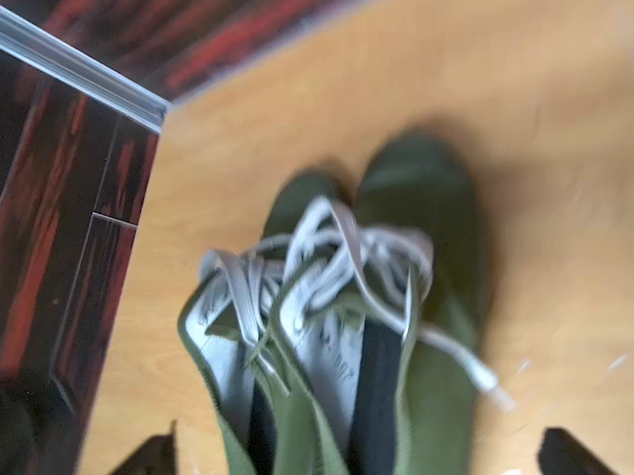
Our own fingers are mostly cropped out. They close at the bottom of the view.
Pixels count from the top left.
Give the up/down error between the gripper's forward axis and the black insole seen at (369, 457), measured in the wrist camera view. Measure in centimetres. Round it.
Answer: 12 cm down relative to the gripper axis.
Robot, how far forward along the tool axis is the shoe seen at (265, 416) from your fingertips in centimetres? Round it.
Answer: Still 13 cm.
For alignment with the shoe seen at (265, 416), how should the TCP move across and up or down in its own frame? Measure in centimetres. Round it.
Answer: To line the gripper up with the shoe seen at (265, 416) in its own frame, it should move 6 cm left and 14 cm down.
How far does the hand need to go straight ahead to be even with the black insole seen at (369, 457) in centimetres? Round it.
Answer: The black insole seen at (369, 457) is 8 cm ahead.
